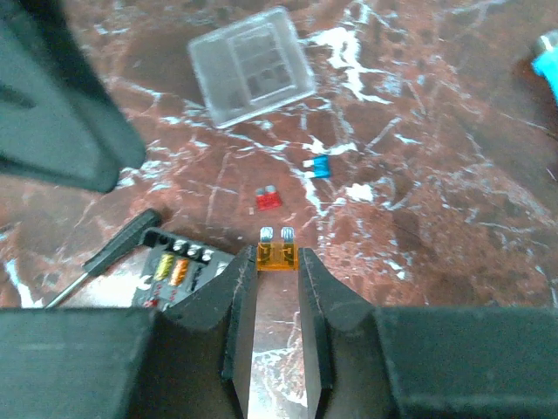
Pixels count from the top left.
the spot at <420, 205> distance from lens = 26.5 centimetres
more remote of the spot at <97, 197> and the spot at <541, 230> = the spot at <97, 197>
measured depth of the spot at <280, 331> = 26.1 centimetres
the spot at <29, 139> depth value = 11.1 centimetres
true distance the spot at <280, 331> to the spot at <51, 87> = 21.4 centimetres
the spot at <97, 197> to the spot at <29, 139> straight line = 20.0 centimetres
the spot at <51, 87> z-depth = 10.8 centimetres
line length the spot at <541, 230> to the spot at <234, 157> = 24.4 centimetres
